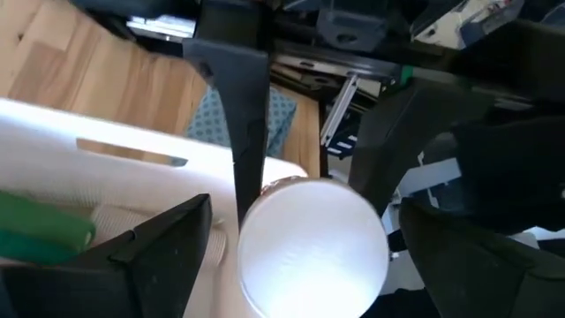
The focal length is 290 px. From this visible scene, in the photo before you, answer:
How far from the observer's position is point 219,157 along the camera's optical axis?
24.1cm

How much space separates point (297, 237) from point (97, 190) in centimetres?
28.3

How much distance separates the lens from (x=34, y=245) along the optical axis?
0.909 feet

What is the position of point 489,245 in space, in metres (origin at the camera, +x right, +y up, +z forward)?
(0.050, -0.020, 0.069)

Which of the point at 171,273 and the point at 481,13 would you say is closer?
the point at 171,273

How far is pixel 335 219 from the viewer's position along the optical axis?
0.087 metres

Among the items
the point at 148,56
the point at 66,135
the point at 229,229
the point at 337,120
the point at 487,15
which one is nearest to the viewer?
the point at 66,135

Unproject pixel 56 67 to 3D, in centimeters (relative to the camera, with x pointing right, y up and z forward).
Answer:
(-31.2, 12.8, 38.6)

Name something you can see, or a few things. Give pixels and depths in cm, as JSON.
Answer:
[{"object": "green roll", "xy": [44, 231], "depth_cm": 27.7}]

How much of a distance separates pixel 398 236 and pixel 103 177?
4.075 ft

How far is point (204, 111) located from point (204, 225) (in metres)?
0.367

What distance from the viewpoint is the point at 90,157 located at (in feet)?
0.758

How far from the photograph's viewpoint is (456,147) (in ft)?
3.641

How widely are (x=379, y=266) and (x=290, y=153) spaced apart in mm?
469

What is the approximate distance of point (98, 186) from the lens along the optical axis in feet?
0.923

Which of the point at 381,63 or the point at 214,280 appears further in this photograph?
the point at 214,280

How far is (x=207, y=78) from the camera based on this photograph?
4.72 inches

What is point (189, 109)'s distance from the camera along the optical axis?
46.9 cm
